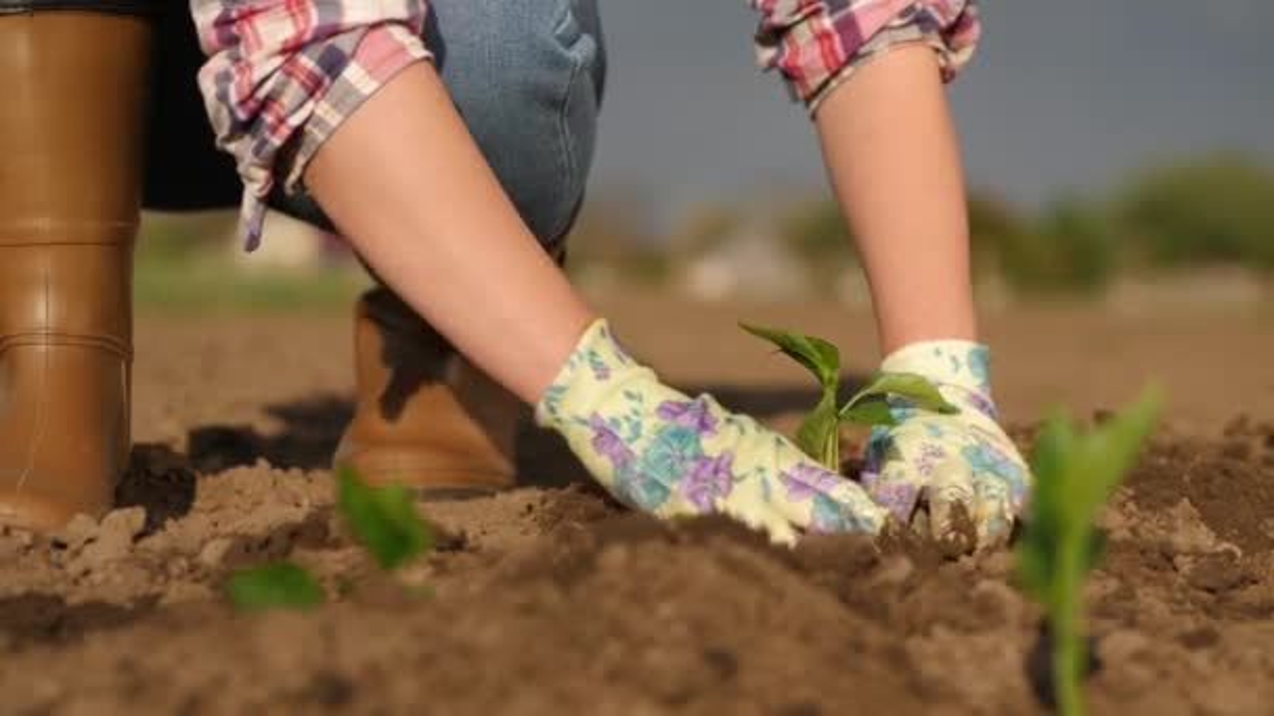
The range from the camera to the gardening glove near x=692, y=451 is 1.4 metres.
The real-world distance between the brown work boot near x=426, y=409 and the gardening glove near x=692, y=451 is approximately 0.4 metres.
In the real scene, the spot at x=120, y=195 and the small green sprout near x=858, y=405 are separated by 0.5 metres, point to point.
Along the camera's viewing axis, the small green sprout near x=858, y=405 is 1.6 metres out.
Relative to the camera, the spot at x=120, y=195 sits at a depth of 1.6 metres.
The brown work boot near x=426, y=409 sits 1.8 metres from the camera.
